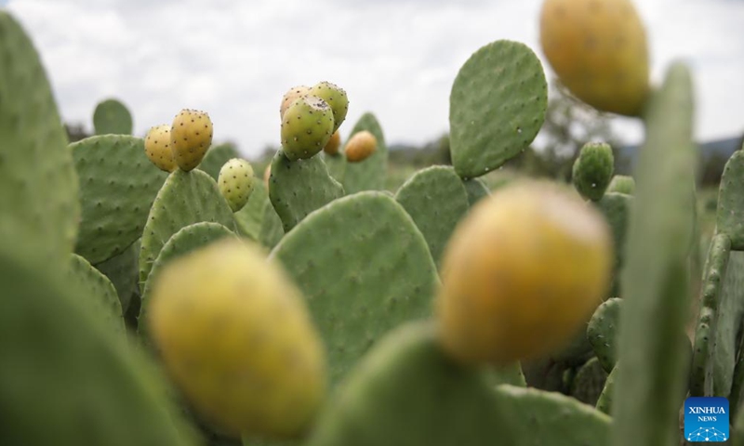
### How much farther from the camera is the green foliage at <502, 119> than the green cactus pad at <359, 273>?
Roughly 0.71m.

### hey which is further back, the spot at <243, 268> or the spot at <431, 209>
The spot at <431, 209> lies farther out.

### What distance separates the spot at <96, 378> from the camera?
0.68m, roughly.

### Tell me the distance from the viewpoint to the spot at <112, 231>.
Somewhere near 1.57m.

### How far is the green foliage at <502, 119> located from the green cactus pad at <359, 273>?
Looks like 0.77m.

